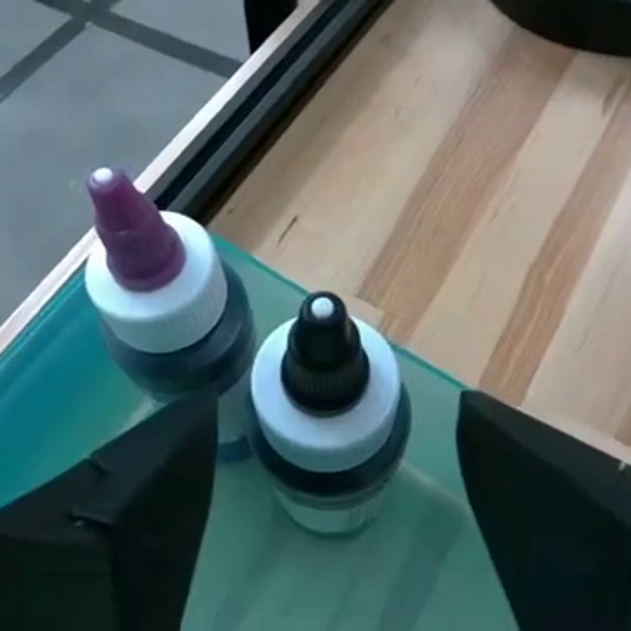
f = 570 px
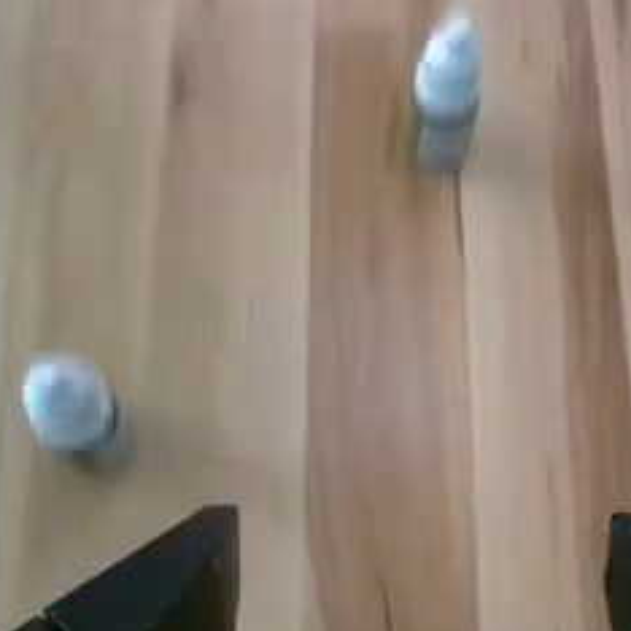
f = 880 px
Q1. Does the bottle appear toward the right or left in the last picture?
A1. right

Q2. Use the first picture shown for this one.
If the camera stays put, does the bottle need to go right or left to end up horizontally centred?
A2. right

